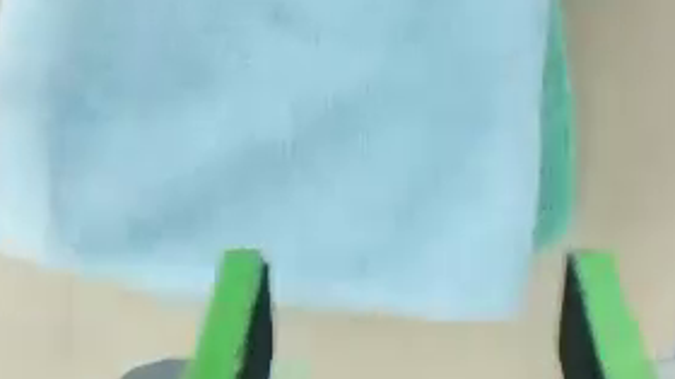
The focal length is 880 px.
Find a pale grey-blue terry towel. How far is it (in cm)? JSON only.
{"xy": [273, 13], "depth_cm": 28.0}
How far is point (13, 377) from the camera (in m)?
0.37
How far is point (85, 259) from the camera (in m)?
0.29
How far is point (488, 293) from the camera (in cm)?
28.8
